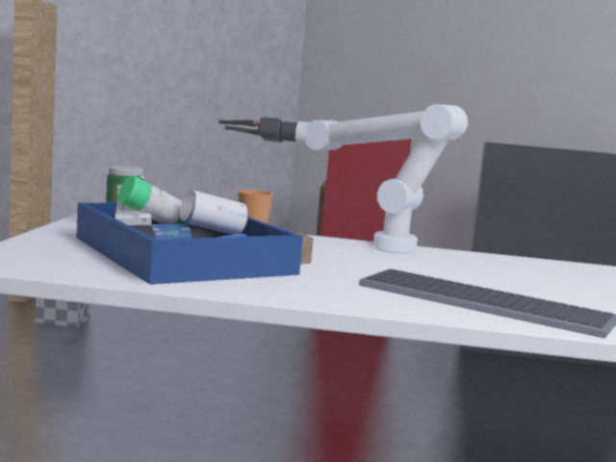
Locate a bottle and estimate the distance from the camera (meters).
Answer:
[150, 200], 1.551 meters

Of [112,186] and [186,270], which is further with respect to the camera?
[112,186]

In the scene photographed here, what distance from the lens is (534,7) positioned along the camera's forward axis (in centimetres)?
379.8

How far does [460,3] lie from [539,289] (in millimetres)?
2937

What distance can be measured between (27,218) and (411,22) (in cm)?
233.0

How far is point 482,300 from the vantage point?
1.350 m

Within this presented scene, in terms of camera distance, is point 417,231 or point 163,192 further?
point 417,231

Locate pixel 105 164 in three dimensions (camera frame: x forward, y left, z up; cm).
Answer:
(455.7, 116.5, 38.5)

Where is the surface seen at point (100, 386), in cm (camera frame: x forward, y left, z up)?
(271.0, 70.9, -53.2)

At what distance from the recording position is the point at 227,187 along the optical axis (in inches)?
200.36

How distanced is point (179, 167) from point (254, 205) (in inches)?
125.95

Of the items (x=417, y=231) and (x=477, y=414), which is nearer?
(x=477, y=414)

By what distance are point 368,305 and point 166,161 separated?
3640 millimetres

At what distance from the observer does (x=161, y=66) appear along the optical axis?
15.266ft

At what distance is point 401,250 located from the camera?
1785 millimetres

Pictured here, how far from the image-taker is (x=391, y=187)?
1777mm

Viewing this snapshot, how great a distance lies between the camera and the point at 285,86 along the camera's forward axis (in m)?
5.213

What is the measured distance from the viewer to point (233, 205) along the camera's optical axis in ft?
5.154
